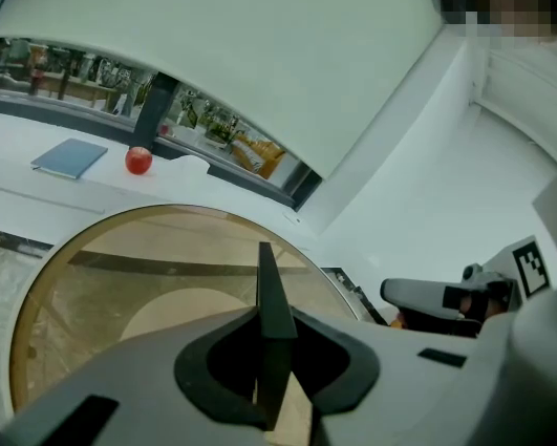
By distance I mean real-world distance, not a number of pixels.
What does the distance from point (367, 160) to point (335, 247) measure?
2.139 feet

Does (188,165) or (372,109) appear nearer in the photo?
(188,165)

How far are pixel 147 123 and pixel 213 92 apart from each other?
24.7cm

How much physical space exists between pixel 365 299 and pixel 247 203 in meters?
1.635

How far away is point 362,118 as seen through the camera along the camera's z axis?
0.723 meters

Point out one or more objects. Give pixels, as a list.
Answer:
- blue book [68, 157]
- white ledge [1, 188]

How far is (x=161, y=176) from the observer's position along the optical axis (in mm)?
415

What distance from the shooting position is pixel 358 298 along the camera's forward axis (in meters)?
1.550

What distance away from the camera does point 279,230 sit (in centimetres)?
68.8

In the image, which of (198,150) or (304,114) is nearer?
(304,114)

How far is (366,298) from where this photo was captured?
1.497m

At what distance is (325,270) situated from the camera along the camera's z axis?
147.6cm

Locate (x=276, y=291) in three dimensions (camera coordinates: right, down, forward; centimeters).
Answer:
(-0.1, 4.7, 10.4)

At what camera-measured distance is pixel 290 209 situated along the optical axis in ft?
3.369

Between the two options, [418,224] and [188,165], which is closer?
[188,165]

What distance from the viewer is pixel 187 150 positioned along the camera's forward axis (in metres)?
0.600

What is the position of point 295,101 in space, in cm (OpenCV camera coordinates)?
(6.8, -47.3, 53.5)

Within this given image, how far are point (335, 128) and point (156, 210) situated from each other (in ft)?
2.645
